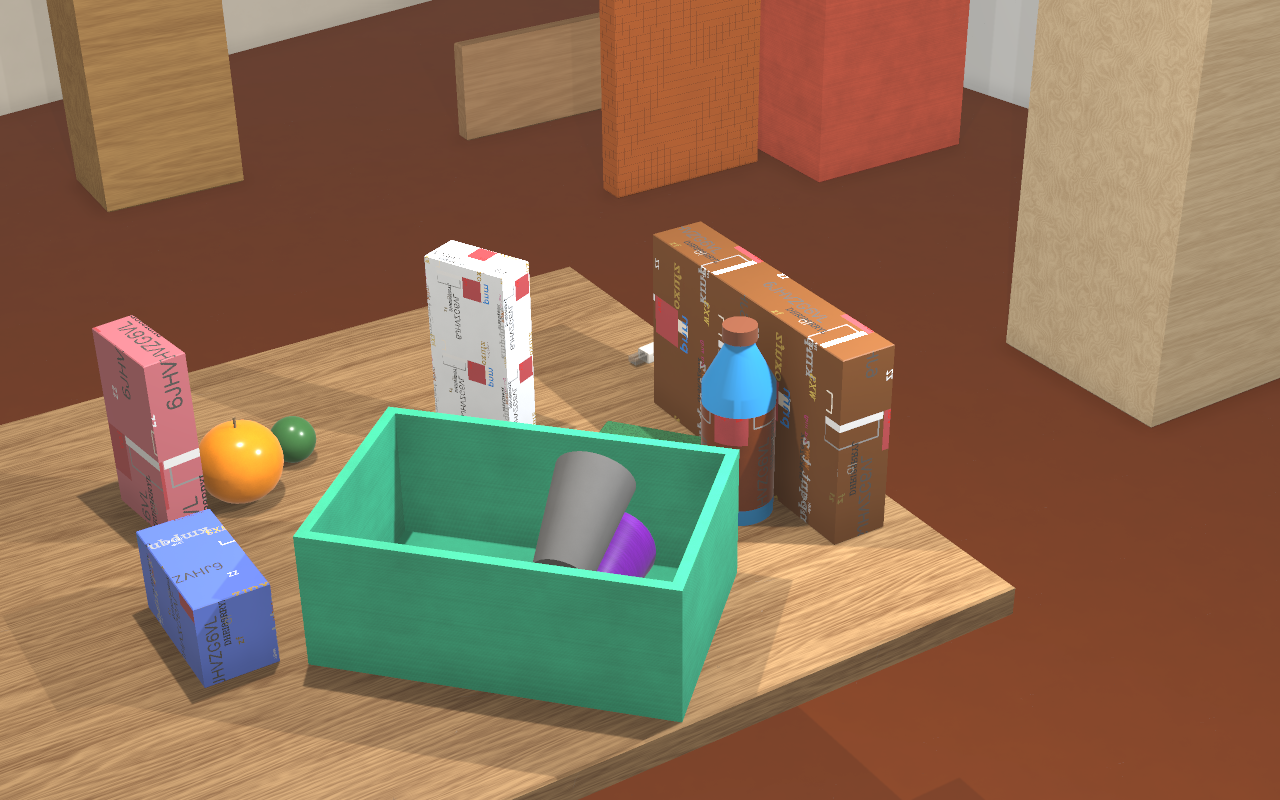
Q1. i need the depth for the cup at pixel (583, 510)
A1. Seen from the camera, the cup at pixel (583, 510) lies at a depth of 1.5 m.

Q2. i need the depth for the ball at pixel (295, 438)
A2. Seen from the camera, the ball at pixel (295, 438) lies at a depth of 1.7 m.

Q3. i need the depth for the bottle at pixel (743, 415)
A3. Seen from the camera, the bottle at pixel (743, 415) lies at a depth of 1.6 m.

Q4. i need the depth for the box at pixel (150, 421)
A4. Seen from the camera, the box at pixel (150, 421) lies at a depth of 1.6 m.

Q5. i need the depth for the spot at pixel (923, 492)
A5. Seen from the camera, the spot at pixel (923, 492) lies at a depth of 3.0 m.

